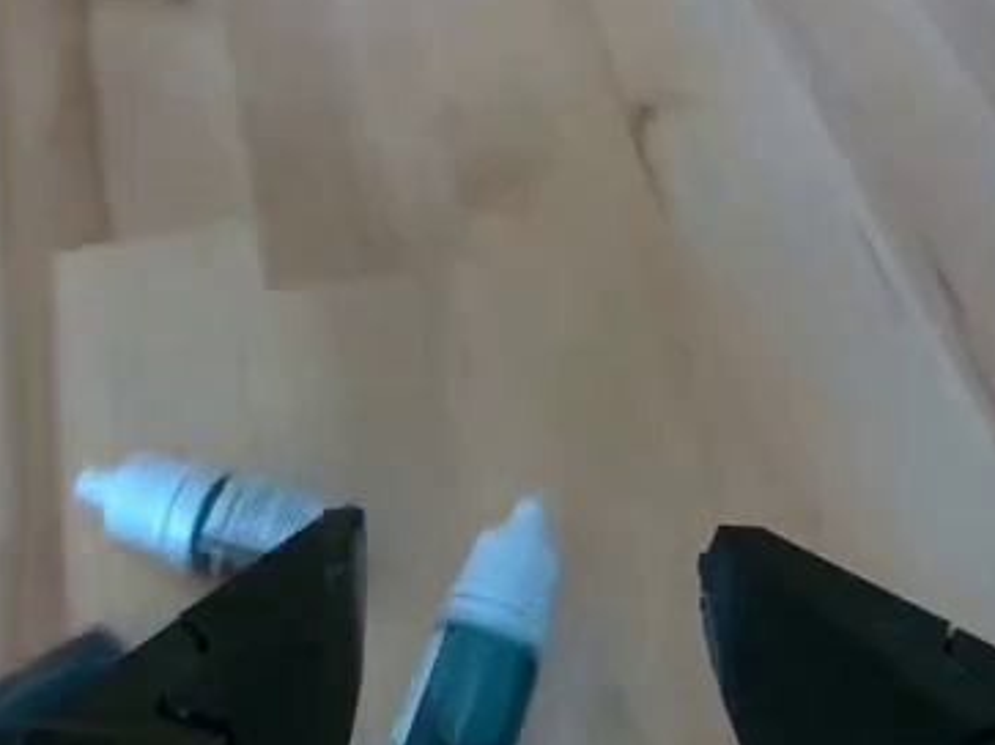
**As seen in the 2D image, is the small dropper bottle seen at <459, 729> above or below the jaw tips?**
below

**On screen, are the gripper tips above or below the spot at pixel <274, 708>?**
above

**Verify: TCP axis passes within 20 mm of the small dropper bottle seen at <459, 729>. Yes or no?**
no

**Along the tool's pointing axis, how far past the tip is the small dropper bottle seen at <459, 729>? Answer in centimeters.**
1.3 cm

